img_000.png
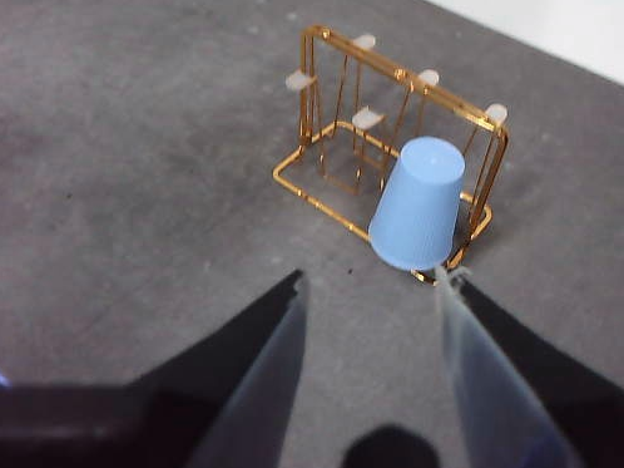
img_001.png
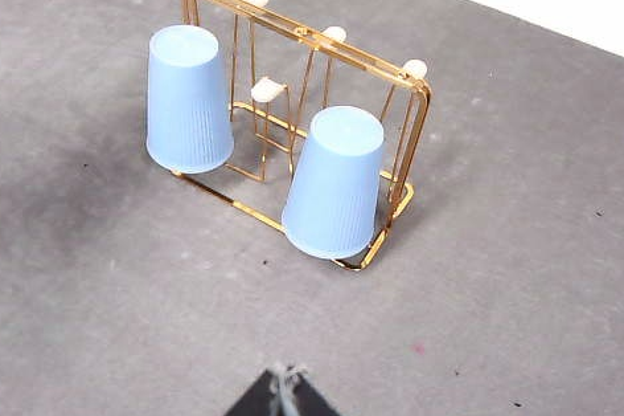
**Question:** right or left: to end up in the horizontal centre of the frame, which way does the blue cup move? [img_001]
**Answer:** right

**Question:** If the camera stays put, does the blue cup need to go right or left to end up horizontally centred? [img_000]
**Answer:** left

